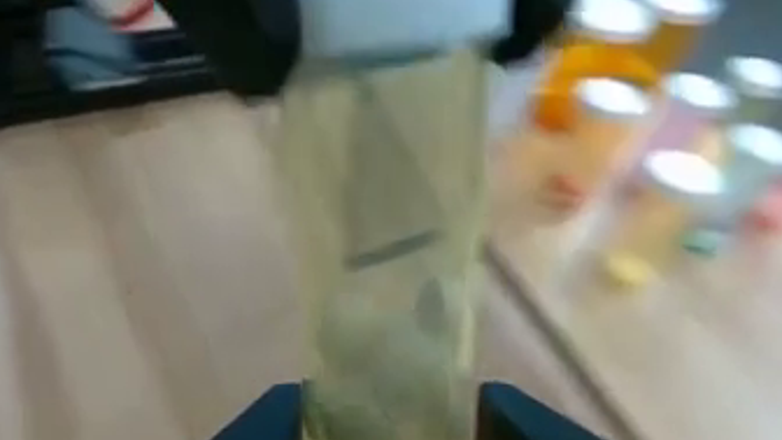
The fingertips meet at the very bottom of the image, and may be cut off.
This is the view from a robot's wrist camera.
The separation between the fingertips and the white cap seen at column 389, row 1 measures 6 cm.
